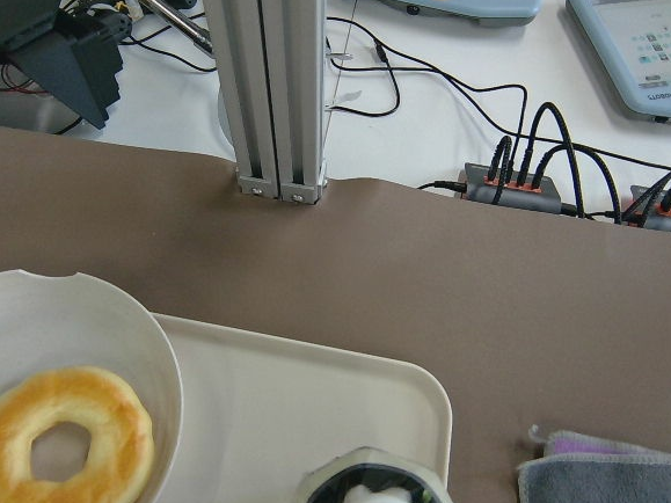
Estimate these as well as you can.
1. How far away from the viewer does the tray at (310, 399) sit?
around 36.2 cm
2. How far away does pixel (326, 228) sit from the point where this was shot?
around 42.3 cm
3. distance camera pixel (611, 355)
around 38.4 cm
